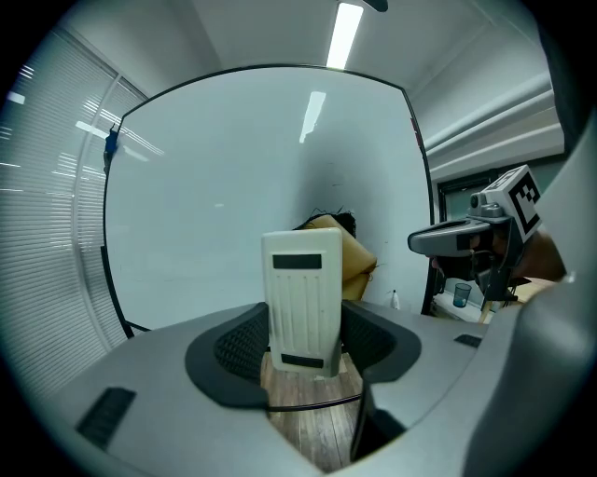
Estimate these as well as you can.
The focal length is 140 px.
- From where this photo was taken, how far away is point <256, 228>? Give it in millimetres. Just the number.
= 322
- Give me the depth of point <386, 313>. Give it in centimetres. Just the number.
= 6.2
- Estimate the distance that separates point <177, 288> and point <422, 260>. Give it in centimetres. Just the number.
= 74.6
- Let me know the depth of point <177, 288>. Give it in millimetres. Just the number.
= 315
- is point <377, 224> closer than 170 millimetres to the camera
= No.
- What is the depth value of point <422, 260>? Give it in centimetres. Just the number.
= 36.5
